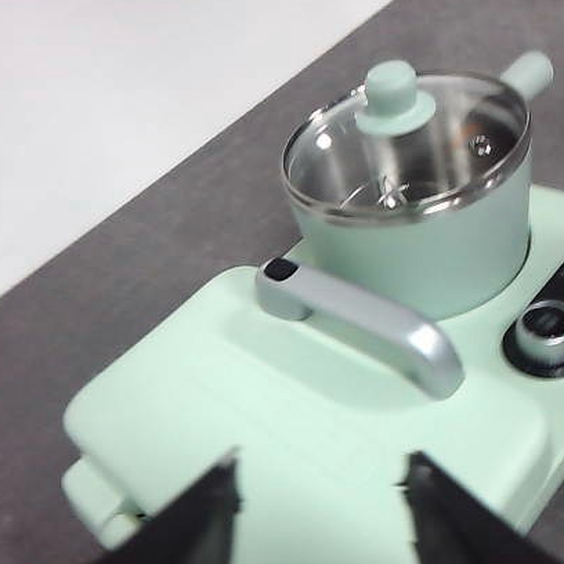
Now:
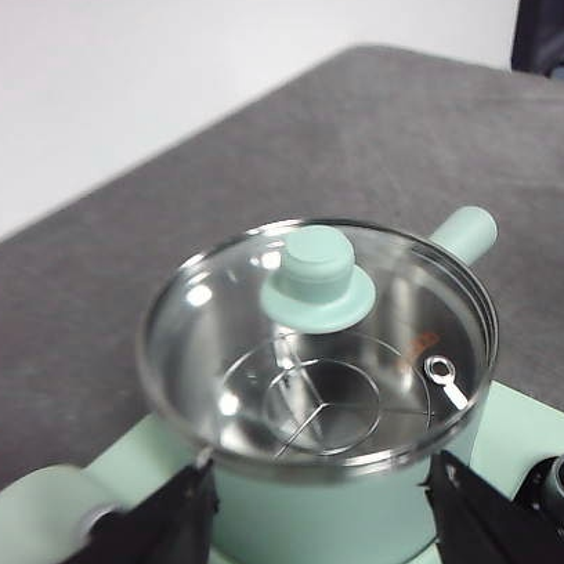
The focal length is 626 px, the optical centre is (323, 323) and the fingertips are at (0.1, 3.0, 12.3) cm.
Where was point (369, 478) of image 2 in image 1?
[436, 216]
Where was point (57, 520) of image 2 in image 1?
[250, 289]
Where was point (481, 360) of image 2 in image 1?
[517, 136]
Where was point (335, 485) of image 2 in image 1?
[415, 223]
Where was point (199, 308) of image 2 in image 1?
[324, 150]
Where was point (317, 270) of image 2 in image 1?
[389, 88]
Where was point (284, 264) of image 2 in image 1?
[368, 95]
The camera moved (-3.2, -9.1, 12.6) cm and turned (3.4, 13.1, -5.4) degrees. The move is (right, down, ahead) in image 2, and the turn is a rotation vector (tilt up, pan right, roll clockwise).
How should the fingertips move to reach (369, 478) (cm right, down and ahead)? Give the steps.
Same point in image 1: (436, 216)
Lens distortion: small
Without the rotation = (436, 216) rotated by (-3.4, -13.1, 5.4) degrees = (299, 260)
Disparity in y = 260 - 478 = -218 px
Pixels from centre = 260 - 323 = -63 px
Depth = (focal length * move down - pixels from centre * move ahead) / disparity = (626 * (-9.1) - (-63) * 12.6) / (-218) = (-5696.6 - (-793.8)) / (-218) = -4902.8 / (-218) = 22.5 cm
Right of the camera = (x - centre x) * depth / focal length = (369 - 323) * 22.5 / 626 = 1.7 cm
Down from the camera = (y - centre y) * depth / focal length = (478 - 323) * 22.5 / 626 = 5.6 cm
Offset = (right, down, depth) - fingertips = (1.7, 5.6, 22.5) - (0.1, 3.0, 12.3) = (1.6, 2.6, 10.2) cm
Between the fingers? no
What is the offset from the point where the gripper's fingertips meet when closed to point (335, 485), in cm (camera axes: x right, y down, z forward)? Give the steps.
Same point in image 1: (415, 223)
Lens distortion: small
Without the rotation = (415, 223) rotated by (-3.4, -13.1, 5.4) degrees = (278, 264)
Disparity in y = 264 - 485 = -221 px
Pixels from centre = 264 - 323 = -59 px
Depth = (focal length * move down - pixels from centre * move ahead) / disparity = (626 * (-9.1) - (-59) * 12.6) / (-221) = (-5696.6 - (-743.4)) / (-221) = -4953.2 / (-221) = 22.4 cm
Right of the camera = (x - centre x) * depth / focal length = (335 - 323) * 22.4 / 626 = 0.4 cm
Down from the camera = (y - centre y) * depth / focal length = (485 - 323) * 22.4 / 626 = 5.8 cm
Offset = (right, down, depth) - fingertips = (0.4, 5.8, 22.4) - (0.1, 3.0, 12.3) = (0.3, 2.8, 10.1) cm
Between the fingers? no
